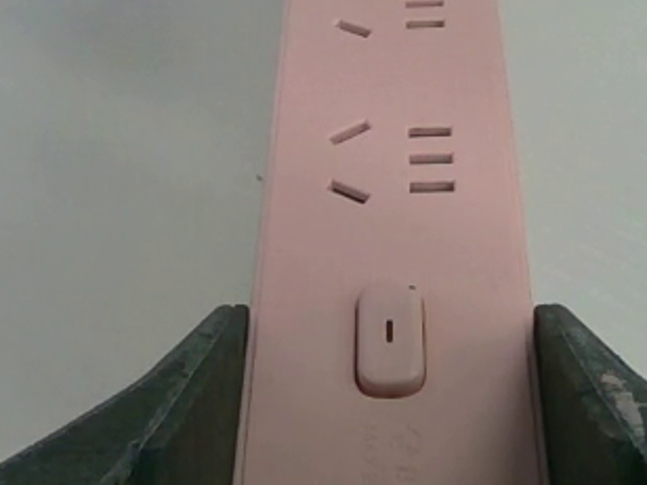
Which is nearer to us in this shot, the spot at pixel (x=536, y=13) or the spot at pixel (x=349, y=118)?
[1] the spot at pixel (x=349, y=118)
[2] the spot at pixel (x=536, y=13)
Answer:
1
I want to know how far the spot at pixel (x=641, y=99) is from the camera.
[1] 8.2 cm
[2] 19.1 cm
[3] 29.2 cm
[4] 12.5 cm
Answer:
3
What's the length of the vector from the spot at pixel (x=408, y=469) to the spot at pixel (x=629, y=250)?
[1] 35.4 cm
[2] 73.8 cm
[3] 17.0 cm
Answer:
3
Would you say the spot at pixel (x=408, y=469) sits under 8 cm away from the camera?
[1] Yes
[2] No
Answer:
2
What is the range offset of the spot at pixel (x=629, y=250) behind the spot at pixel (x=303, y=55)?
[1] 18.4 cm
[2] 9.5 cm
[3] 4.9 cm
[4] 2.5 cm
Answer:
2
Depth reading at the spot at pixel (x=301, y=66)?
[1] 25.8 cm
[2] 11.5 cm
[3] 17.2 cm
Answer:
3
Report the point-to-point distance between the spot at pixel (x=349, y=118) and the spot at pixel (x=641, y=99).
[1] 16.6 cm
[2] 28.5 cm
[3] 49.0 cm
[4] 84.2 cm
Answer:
1
